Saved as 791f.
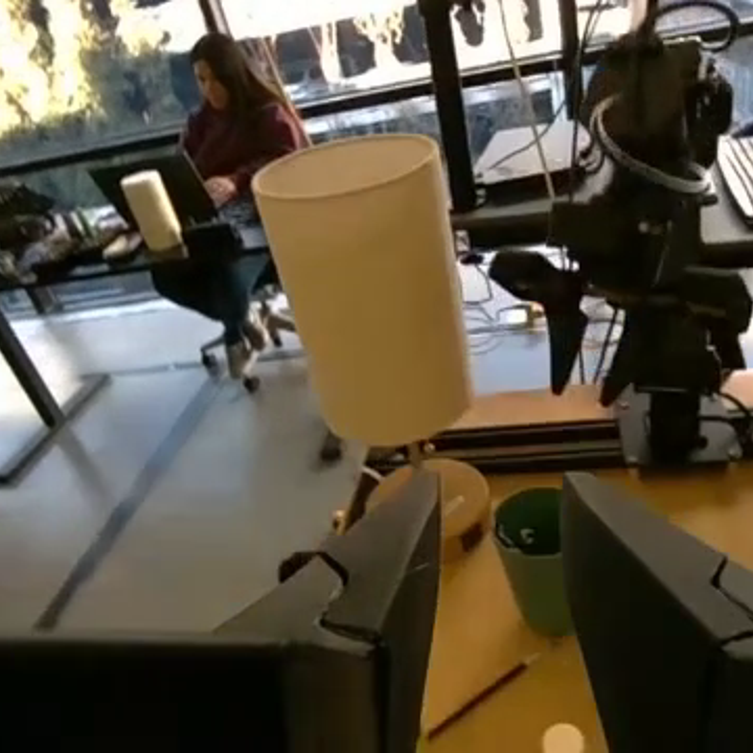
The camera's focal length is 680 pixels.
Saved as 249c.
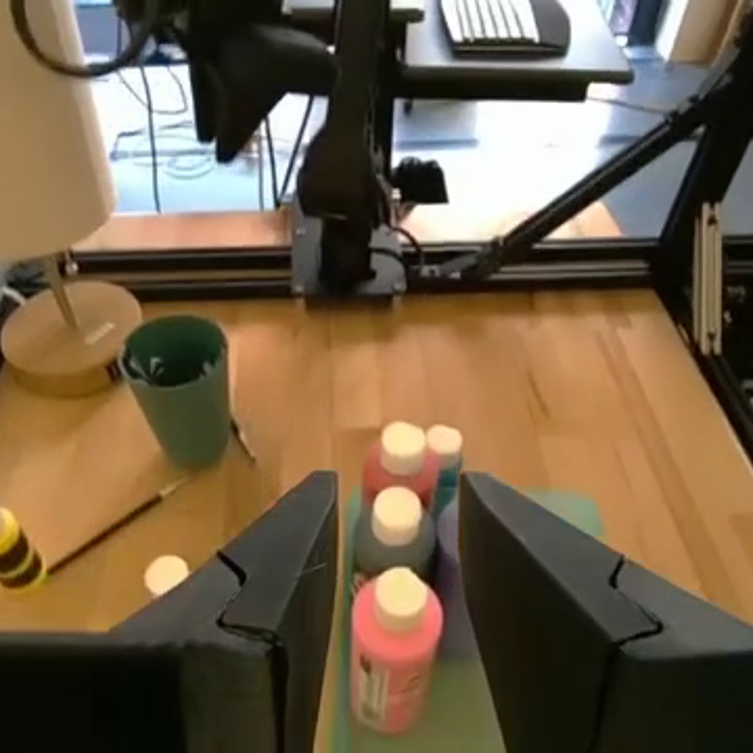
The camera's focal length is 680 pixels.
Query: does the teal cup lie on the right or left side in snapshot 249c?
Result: left
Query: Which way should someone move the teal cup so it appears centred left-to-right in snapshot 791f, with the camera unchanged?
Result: left
